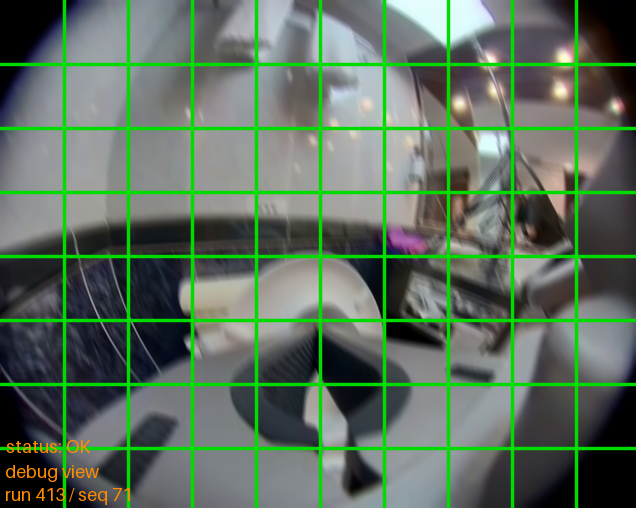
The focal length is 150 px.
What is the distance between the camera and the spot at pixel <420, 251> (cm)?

49.5

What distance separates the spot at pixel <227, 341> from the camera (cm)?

16.4

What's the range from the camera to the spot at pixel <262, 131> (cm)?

29.0

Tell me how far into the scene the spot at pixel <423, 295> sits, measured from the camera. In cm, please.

40.2

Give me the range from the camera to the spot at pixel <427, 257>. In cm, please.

40.8

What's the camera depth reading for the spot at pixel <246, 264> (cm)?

36.2

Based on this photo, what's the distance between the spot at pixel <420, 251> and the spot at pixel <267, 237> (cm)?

53.0

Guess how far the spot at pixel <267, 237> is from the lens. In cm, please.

37.0

